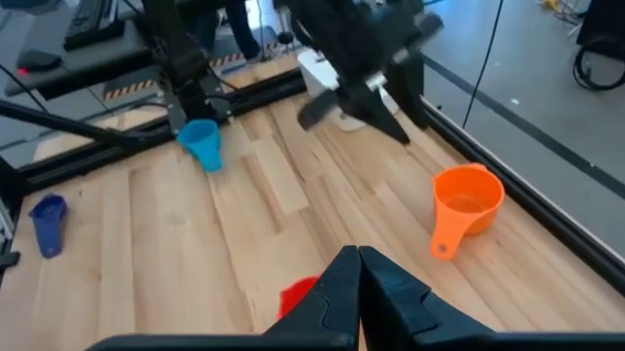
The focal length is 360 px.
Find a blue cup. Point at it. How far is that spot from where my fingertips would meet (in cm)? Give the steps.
Where the fingertips would meet: pixel (361, 258), depth ≈ 10.9 cm
Blue cup: pixel (199, 135), depth ≈ 68.0 cm
Ahead = object depth - fingertip depth = 68.0 - 10.9 = 57.1 cm
Right of the fingertips ≈ -25.3 cm
Down from the fingertips ≈ -13.8 cm
Total distance = √(ahead² + right² + down²) = √(57.1² + (-25.3)² + (-13.8)²) = 64.0 cm
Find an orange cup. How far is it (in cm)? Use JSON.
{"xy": [468, 190], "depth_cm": 48.7}
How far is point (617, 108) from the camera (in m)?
1.808
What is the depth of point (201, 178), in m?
0.627
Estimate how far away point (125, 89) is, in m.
0.939
